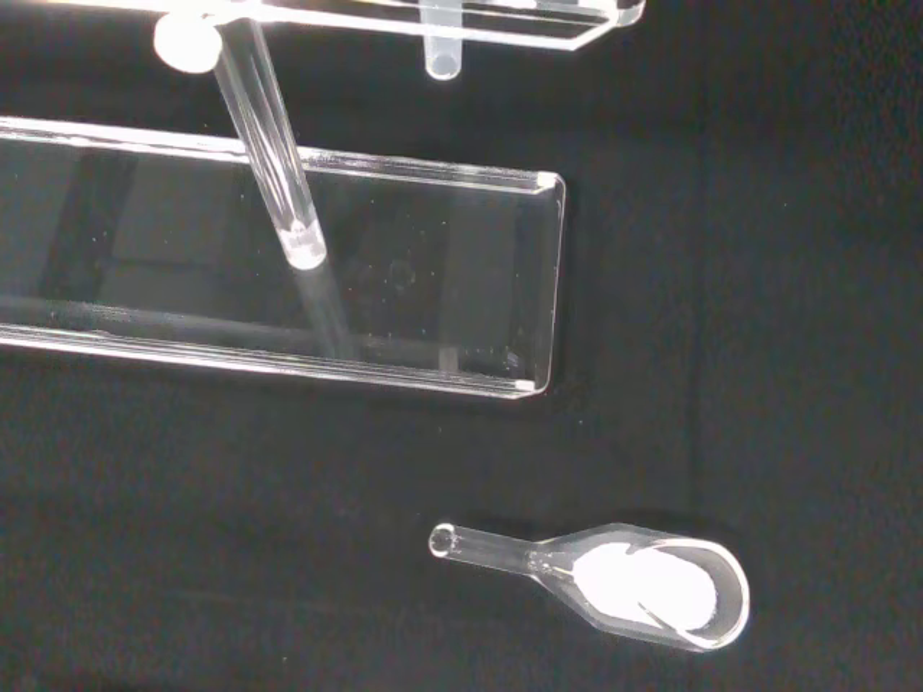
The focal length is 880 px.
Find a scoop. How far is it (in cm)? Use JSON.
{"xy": [642, 584], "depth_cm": 29.5}
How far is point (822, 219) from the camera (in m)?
0.359
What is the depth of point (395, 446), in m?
0.320
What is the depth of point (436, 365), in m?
0.332
